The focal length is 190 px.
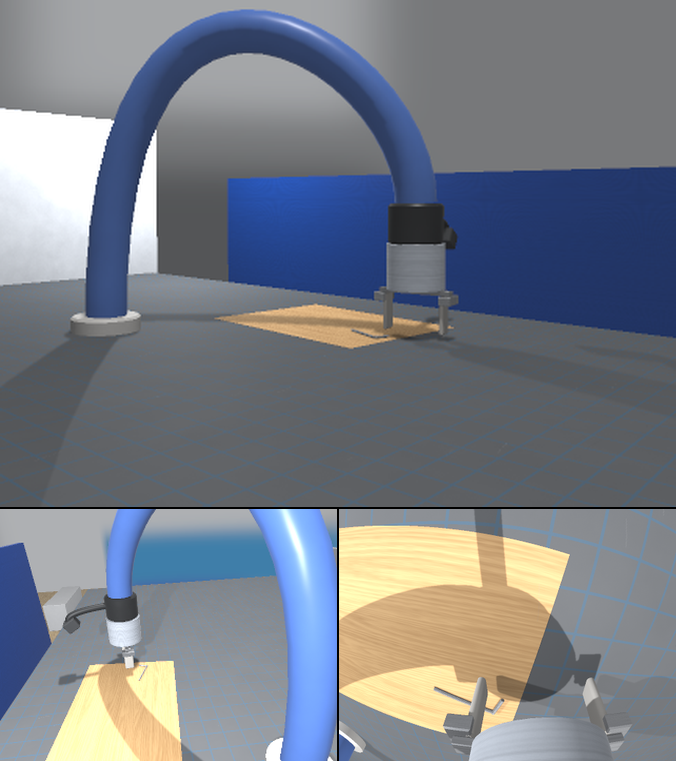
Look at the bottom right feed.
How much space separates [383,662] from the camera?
15.2 cm

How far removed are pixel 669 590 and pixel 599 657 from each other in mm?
75

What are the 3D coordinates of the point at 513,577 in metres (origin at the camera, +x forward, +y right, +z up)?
(0.108, 0.003, 0.034)

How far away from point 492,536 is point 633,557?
0.282 ft

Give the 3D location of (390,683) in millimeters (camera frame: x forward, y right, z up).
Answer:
(165, -119, -48)

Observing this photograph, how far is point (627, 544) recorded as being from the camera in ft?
0.298

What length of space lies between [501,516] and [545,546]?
0.099 ft

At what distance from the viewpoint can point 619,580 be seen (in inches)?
4.04

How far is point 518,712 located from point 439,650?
8.9 cm

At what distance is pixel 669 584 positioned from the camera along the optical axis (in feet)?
0.320

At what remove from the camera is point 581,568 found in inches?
4.02

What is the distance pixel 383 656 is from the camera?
148 mm

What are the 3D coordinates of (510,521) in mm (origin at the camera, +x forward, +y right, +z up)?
(93, 0, 62)

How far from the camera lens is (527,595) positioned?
0.113m

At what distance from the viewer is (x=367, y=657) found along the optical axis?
0.496 ft

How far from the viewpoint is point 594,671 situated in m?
0.138
